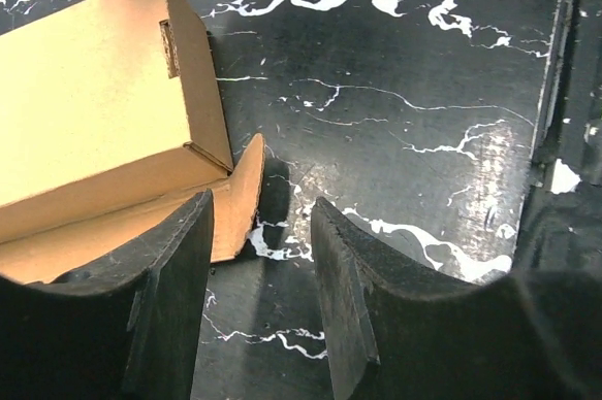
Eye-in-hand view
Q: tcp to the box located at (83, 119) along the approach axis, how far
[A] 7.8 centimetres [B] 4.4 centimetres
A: B
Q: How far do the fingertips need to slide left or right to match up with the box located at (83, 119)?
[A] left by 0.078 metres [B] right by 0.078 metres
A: A
